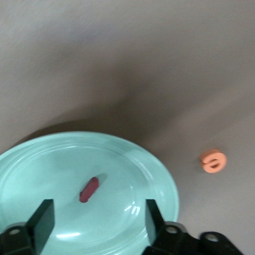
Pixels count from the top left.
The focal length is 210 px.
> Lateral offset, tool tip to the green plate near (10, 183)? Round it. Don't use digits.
eight centimetres to the left
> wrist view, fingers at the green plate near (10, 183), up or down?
up
